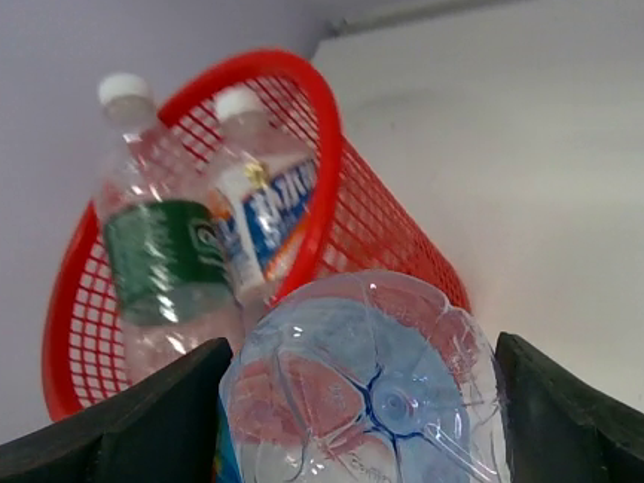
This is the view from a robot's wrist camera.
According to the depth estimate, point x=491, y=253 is 45.4 cm from the camera.
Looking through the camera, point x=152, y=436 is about 8.8 cm away.
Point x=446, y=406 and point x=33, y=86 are 56.1 cm apart.
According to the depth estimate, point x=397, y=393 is 12.2 cm from the camera.
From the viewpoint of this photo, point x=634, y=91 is 43.0 cm away.
